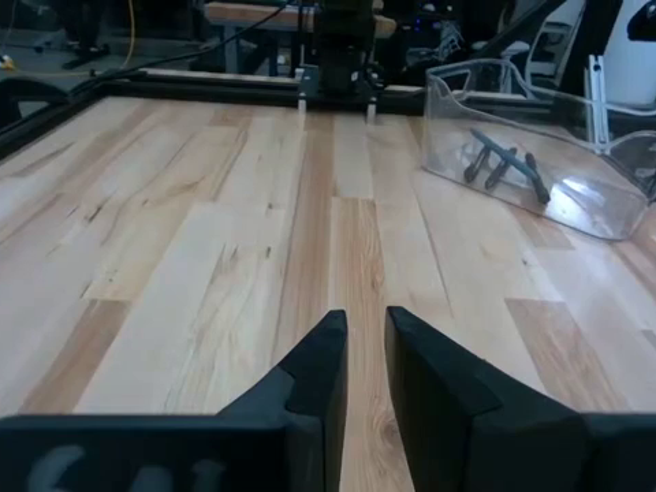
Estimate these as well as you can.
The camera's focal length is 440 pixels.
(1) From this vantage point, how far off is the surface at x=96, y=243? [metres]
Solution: Roughly 0.357 m.
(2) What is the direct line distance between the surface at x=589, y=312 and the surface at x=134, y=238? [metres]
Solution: Roughly 0.362 m.
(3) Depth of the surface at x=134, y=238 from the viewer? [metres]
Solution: Roughly 0.367 m.
